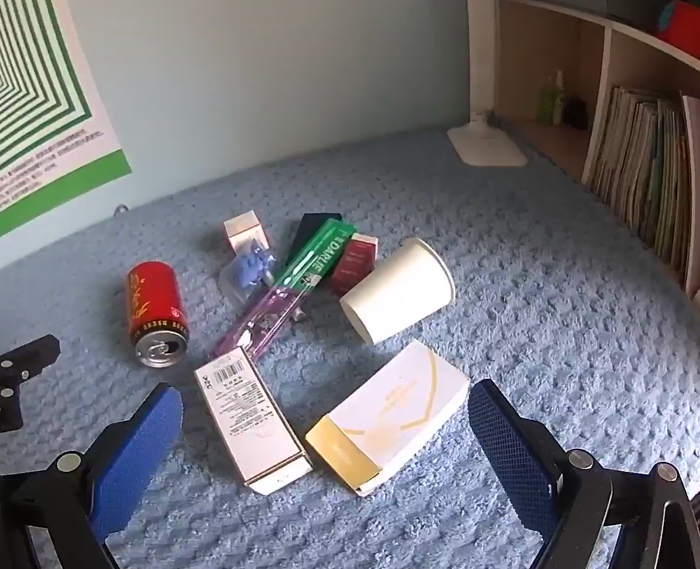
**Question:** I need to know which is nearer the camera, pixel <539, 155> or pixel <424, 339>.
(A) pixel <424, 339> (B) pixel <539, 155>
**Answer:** A

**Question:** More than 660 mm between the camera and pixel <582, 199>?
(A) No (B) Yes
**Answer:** A

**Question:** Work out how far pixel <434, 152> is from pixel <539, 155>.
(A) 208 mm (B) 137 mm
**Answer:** A

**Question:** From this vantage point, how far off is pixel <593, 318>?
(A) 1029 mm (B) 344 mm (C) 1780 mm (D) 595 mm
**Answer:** B

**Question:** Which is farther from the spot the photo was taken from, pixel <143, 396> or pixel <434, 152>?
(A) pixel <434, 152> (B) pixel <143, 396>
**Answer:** A

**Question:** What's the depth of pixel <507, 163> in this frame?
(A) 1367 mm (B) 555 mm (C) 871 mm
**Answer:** B

